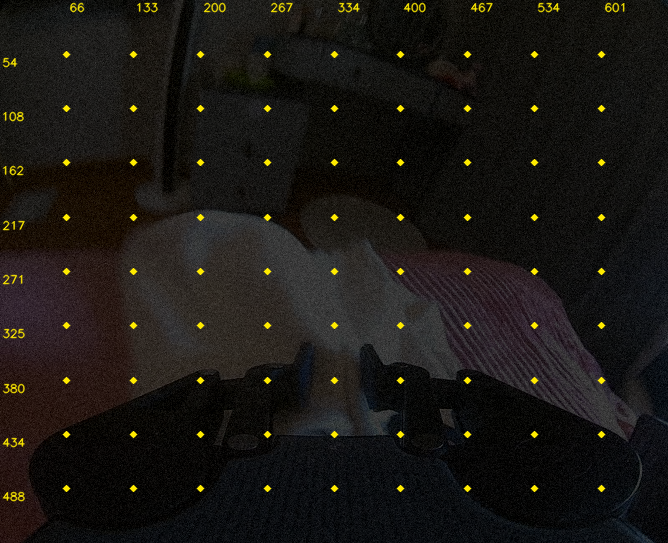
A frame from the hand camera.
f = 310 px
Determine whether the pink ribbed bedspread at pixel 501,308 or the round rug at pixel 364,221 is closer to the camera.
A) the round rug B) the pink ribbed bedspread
B)
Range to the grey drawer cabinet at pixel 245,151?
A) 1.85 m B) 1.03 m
B)
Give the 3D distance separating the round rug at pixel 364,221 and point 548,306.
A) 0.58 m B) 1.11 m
B)
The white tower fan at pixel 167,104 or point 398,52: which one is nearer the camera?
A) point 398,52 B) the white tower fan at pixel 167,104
B)
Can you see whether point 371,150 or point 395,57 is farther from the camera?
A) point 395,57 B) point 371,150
B)
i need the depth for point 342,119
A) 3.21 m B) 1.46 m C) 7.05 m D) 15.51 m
B)
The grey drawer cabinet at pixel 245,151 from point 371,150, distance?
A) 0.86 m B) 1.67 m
A)
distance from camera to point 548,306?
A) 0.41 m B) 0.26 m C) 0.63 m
A)
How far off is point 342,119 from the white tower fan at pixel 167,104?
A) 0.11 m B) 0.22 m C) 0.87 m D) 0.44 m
C)
